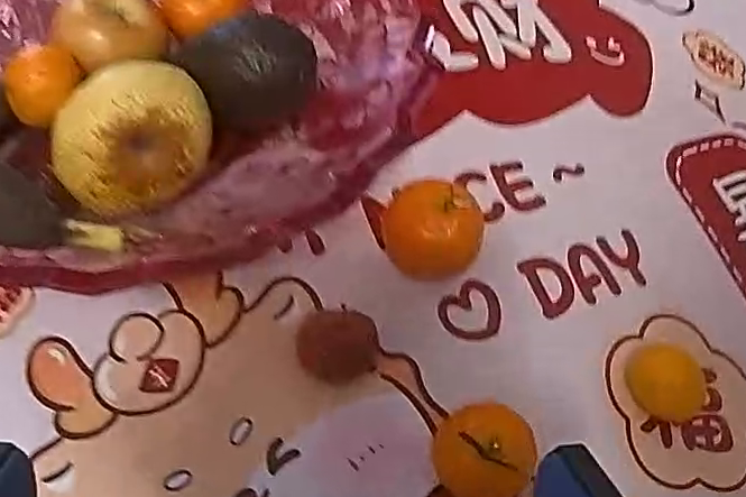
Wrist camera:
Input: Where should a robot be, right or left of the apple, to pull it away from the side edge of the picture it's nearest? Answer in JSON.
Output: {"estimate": "right"}
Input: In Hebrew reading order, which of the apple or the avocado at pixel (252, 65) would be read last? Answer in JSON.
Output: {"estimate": "the apple"}
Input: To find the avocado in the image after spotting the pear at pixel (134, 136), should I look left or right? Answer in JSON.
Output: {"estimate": "right"}
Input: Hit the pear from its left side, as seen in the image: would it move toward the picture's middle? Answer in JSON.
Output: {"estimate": "yes"}
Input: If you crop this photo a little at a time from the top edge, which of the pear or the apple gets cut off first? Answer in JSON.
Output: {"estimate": "the apple"}
